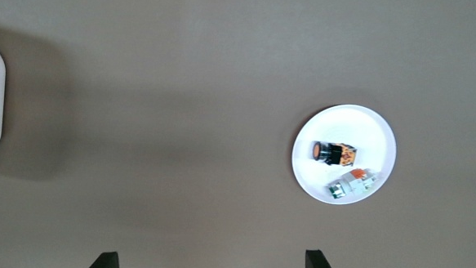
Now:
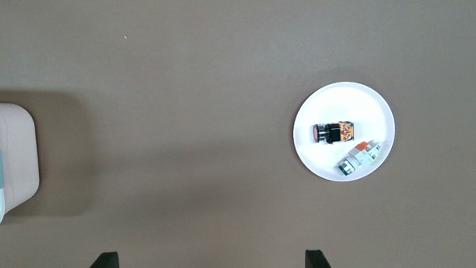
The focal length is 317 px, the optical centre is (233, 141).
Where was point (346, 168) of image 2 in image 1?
[337, 192]
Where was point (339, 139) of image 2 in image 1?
[338, 162]
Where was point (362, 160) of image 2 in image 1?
[355, 188]
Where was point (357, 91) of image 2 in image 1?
[367, 117]
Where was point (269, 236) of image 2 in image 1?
[243, 241]
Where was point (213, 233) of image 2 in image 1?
[186, 227]
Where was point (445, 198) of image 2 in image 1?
[419, 237]
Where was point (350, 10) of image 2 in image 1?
[384, 31]
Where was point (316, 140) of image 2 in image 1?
[315, 157]
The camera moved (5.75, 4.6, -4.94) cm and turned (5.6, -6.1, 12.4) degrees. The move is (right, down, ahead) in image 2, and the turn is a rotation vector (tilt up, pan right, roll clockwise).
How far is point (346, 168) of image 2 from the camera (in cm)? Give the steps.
Same point in image 1: (337, 192)
Lens distortion: small
Corrected for the turn = (337, 192) rotated by (-5.6, 6.1, -12.4) degrees = (391, 198)
Parallax in x = 391 - 346 = 45 px
Pixels from centre = 391 - 233 = 158 px
Depth = (focal length · move right - pixels from centre · move ahead) / parallax = (317 · 5.75 - 158 · (-4.94)) / 45 = (1822.75 - (-780.52)) / 45 = 2603.27 / 45 = 57.9 cm
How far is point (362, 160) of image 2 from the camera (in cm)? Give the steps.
Same point in image 1: (355, 188)
Lens distortion: small
Corrected for the turn = (355, 188) rotated by (-5.6, 6.1, -12.4) degrees = (409, 190)
Parallax in x = 409 - 362 = 47 px
Pixels from centre = 409 - 233 = 176 px
Depth = (focal length · move right - pixels from centre · move ahead) / parallax = (317 · 5.75 - 176 · (-4.94)) / 47 = (1822.75 - (-869.44)) / 47 = 2692.19 / 47 = 57.3 cm
